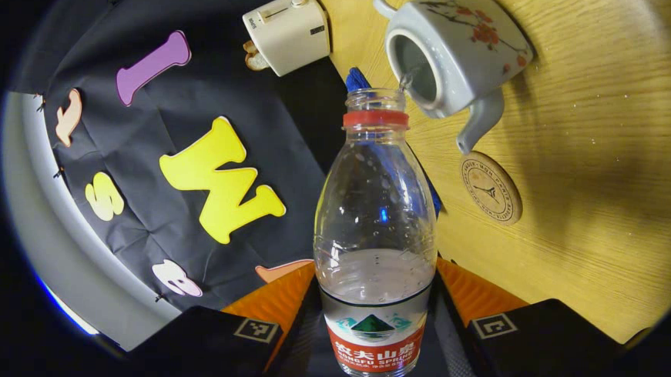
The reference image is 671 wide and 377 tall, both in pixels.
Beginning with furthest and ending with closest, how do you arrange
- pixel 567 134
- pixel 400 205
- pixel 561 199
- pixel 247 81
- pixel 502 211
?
pixel 247 81
pixel 502 211
pixel 561 199
pixel 567 134
pixel 400 205

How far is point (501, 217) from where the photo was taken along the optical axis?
29.0 centimetres

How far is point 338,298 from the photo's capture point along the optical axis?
0.095 meters

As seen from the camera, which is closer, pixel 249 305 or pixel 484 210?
pixel 249 305

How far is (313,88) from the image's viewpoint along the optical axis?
22.91 inches

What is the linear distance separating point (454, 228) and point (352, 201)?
0.553m

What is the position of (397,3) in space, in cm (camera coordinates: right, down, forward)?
(6.4, -25.1, 20.5)

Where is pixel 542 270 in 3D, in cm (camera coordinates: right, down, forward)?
(28.6, 15.2, 24.0)

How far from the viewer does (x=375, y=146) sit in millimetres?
92

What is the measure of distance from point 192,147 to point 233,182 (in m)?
0.173

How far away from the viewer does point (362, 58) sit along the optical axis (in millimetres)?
440

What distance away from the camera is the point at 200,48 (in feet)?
1.694

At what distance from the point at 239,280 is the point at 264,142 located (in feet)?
1.889

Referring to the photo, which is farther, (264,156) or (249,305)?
(264,156)

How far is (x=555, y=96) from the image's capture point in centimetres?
10.6

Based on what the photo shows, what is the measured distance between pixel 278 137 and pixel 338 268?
0.574 m

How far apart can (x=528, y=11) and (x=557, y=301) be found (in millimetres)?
190

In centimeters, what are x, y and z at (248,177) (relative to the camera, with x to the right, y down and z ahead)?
(-24.5, -2.9, 65.3)

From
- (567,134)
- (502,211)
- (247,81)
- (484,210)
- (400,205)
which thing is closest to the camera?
(400,205)

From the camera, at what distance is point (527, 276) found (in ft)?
0.964

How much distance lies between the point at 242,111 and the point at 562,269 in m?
0.751

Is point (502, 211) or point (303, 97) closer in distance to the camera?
point (502, 211)

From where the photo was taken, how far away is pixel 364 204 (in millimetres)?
91
